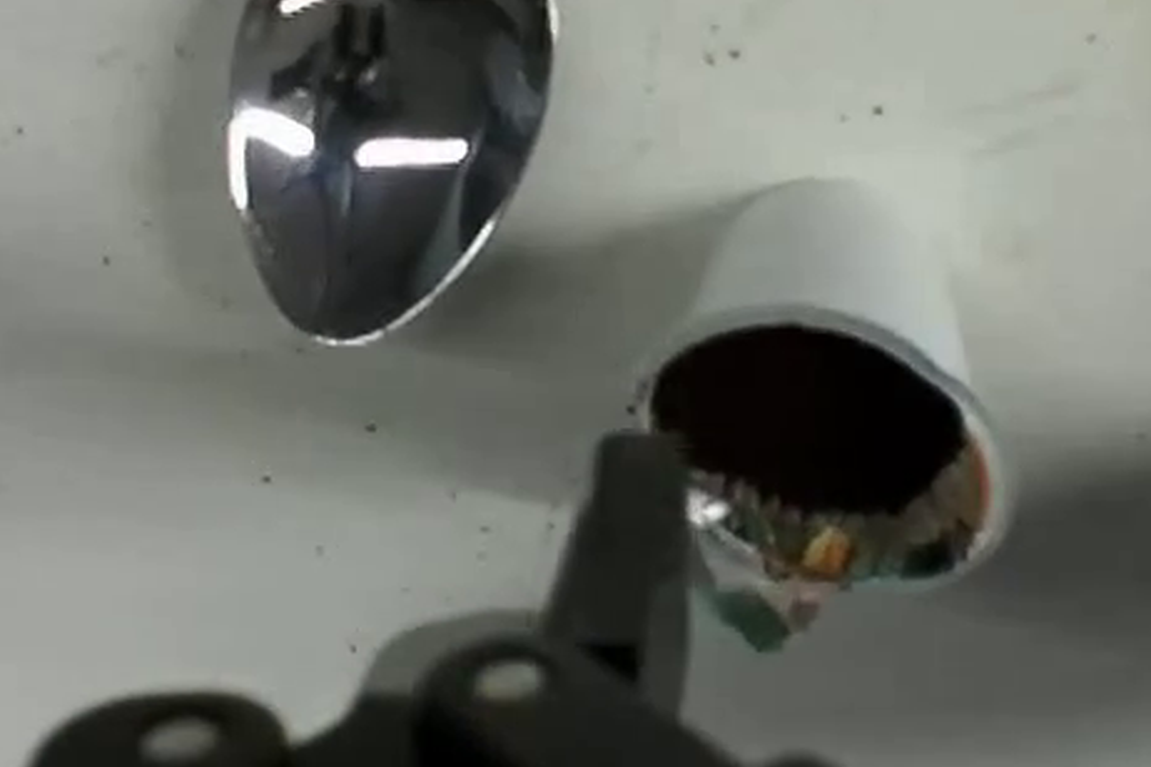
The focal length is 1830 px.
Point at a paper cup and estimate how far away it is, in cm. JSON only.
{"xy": [808, 394], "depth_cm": 25.0}
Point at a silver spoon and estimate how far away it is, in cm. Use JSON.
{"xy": [399, 26], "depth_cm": 22.9}
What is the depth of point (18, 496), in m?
0.301
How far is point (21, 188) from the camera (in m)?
0.270
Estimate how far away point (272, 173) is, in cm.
23.5
